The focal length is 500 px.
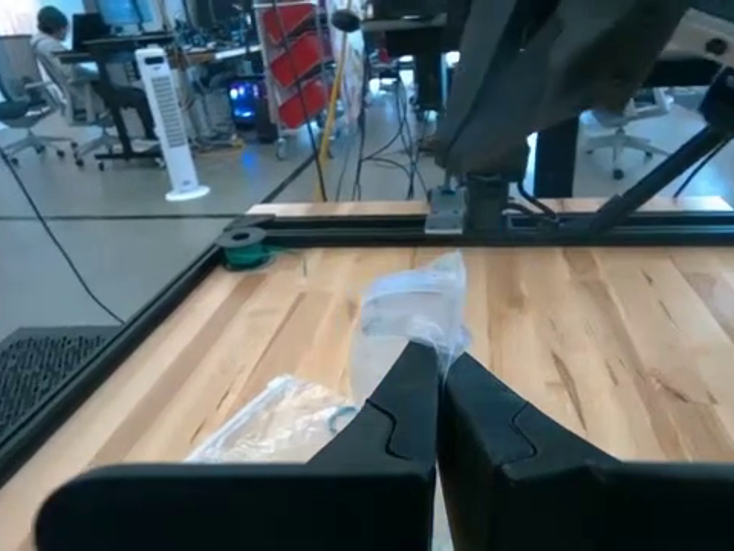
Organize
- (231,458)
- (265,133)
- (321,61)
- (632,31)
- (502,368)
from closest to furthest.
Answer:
(632,31) → (231,458) → (502,368) → (321,61) → (265,133)

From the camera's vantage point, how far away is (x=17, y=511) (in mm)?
355

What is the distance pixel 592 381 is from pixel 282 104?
363.6 centimetres

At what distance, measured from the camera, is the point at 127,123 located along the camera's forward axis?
13.234 feet

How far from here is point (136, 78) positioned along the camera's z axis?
3624 millimetres

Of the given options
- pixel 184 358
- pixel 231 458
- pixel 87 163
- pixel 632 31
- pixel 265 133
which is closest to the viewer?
pixel 632 31

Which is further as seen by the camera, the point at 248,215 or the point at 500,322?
the point at 248,215

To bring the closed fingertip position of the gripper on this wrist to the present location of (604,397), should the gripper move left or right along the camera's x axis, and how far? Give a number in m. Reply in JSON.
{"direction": "right", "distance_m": 0.179}

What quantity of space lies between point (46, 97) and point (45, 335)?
13.130 feet

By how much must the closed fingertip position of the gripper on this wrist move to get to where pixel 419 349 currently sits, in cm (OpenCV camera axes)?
(-0.4, -0.5, -1.0)

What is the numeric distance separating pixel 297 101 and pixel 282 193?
84.1 cm

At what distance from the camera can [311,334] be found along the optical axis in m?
0.517

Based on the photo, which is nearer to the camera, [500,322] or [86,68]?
[500,322]

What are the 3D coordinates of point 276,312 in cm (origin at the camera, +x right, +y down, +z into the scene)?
(-10.1, 4.2, 56.1)

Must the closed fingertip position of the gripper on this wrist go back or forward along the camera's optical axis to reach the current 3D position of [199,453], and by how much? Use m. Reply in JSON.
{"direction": "forward", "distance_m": 0.274}

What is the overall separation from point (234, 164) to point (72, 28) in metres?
1.397

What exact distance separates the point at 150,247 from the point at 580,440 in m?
2.903

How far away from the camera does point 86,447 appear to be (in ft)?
1.323

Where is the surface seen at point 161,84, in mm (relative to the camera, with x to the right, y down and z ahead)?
(-1280, -1188, 3146)

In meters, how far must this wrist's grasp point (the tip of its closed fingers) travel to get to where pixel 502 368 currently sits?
0.352

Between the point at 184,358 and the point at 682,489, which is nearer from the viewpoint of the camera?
the point at 682,489

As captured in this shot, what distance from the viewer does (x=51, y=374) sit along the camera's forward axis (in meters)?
0.754

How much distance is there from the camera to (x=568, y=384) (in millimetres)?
410

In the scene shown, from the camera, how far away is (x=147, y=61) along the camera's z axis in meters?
3.067

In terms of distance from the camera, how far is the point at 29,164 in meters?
4.649

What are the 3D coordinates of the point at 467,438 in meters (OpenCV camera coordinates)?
(0.015, 0.024, 0.072)

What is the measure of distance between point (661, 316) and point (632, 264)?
0.115m
